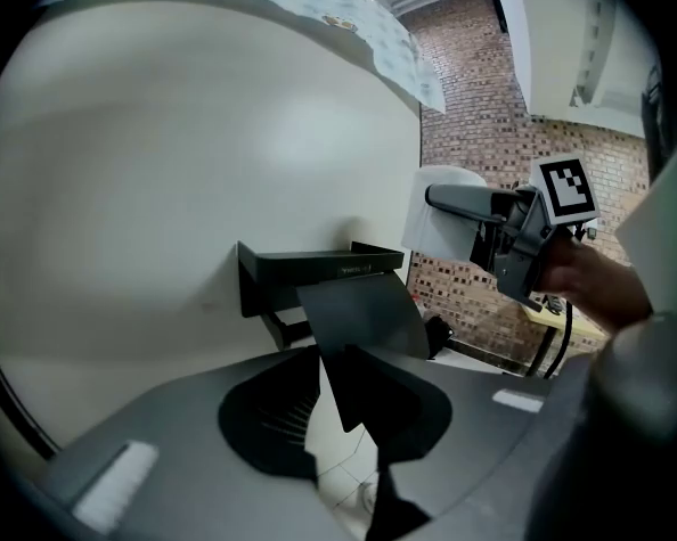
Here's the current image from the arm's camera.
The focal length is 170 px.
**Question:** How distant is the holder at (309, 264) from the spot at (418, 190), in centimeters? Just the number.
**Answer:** 15.7

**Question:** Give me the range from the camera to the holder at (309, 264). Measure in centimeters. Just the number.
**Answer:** 12.0

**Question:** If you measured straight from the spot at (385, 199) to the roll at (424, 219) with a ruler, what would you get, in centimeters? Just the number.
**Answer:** 16.4

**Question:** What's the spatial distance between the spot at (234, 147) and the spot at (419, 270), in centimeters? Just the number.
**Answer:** 228.3

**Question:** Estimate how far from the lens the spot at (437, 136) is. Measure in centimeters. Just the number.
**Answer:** 172.7

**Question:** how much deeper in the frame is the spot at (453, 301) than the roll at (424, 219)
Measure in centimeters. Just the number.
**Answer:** 161.7

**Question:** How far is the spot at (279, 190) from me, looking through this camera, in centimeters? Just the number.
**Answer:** 19.4

